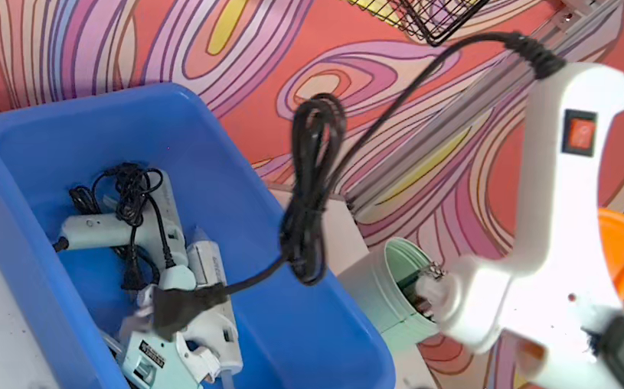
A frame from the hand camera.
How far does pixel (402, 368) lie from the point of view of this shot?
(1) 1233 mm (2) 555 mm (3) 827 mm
3
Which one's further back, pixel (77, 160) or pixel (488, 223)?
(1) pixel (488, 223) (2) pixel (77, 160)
1
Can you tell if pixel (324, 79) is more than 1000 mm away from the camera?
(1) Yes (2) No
2
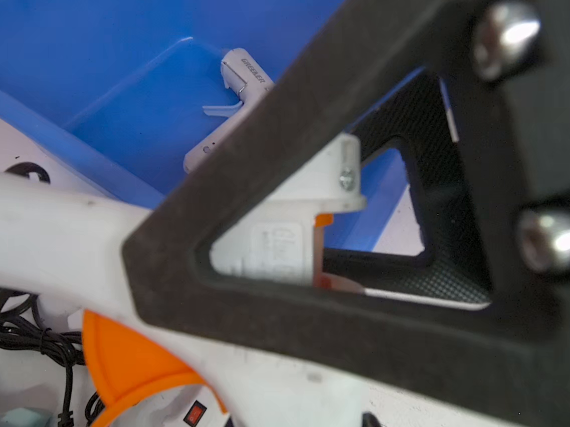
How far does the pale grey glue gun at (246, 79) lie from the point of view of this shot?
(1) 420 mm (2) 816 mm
1
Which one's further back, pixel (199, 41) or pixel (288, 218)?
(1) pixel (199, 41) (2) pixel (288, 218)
1
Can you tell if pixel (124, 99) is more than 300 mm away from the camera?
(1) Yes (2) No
1
